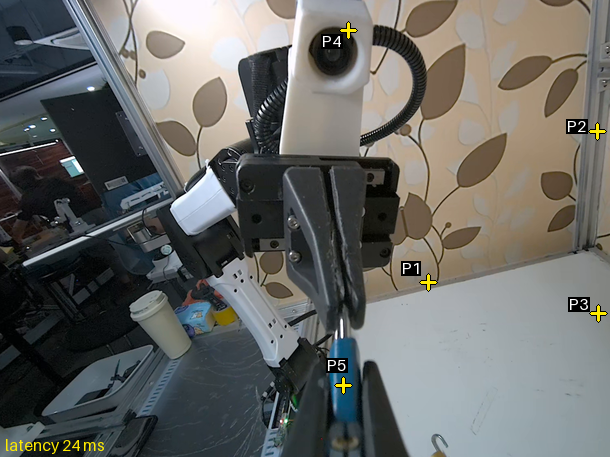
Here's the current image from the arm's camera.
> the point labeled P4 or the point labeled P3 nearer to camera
The point labeled P4
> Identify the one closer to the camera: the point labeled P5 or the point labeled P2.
The point labeled P5
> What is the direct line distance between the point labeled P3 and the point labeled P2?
39.5 centimetres
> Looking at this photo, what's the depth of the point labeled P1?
81.4 centimetres
